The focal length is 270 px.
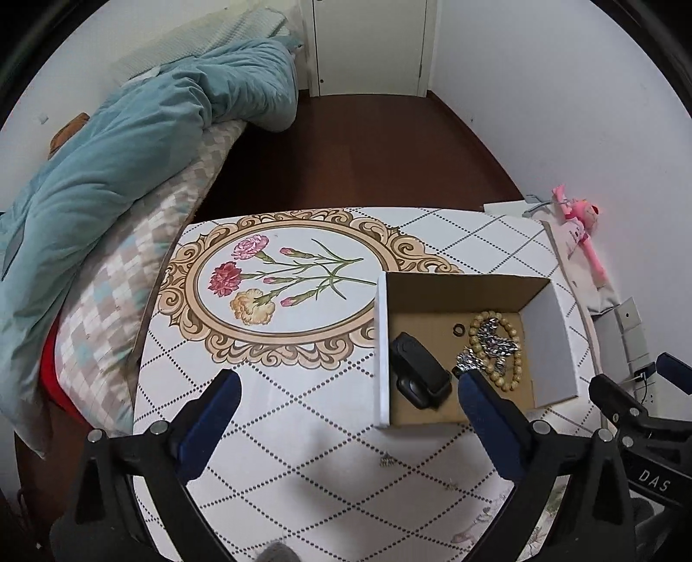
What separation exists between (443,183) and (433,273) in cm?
104.0

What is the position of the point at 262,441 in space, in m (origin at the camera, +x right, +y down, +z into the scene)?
(-0.079, 0.135, 0.208)

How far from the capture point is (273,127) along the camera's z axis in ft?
2.782

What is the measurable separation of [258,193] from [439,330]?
1023 millimetres

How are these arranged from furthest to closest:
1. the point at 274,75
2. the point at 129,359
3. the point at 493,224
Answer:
the point at 274,75, the point at 493,224, the point at 129,359

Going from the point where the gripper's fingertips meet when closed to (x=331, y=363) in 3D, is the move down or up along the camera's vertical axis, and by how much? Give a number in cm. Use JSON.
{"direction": "down", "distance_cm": 3.1}

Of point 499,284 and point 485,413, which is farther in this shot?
point 499,284

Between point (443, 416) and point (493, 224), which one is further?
point (493, 224)

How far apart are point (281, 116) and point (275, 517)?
106.4 cm

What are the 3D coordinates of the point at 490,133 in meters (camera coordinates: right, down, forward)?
(0.737, -0.831, 1.050)

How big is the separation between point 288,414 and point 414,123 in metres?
1.711

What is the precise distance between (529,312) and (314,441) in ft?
0.846

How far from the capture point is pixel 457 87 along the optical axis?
1.208 m

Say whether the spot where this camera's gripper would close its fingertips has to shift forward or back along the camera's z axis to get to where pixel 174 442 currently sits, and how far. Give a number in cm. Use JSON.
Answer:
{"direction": "back", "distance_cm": 7.3}

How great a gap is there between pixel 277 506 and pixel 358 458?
9.0 cm

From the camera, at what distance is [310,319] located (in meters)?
0.270

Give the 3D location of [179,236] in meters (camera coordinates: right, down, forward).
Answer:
(-0.283, -0.097, 0.374)

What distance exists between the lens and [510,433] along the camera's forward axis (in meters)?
0.064

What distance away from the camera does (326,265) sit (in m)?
0.302

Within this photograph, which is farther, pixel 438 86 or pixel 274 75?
pixel 438 86

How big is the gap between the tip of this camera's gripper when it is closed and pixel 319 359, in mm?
125

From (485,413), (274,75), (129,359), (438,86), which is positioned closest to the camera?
(485,413)

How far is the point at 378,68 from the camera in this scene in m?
1.452

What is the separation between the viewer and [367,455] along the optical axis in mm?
203

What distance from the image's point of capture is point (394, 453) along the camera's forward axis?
0.203 m

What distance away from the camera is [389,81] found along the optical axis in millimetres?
1553

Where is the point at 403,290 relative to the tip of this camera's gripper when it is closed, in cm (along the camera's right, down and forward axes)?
(4.9, -3.8, 10.3)
